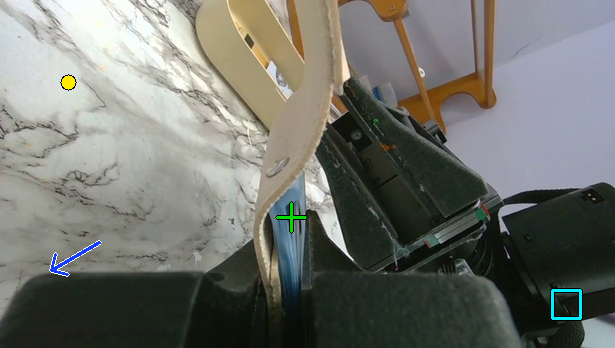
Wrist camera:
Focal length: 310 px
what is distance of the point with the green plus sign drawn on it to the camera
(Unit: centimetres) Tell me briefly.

Around 8 cm.

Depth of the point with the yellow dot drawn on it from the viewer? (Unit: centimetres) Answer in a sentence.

Its depth is about 17 cm.

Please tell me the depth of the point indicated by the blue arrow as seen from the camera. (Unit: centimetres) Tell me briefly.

14 cm or so.

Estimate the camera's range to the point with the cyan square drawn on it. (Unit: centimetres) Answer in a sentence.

The camera is 18 cm from the point with the cyan square drawn on it.

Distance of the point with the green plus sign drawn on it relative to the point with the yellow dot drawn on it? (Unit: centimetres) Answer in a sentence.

It's about 16 cm.

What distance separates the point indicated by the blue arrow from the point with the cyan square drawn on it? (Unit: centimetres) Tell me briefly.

roughly 27 cm

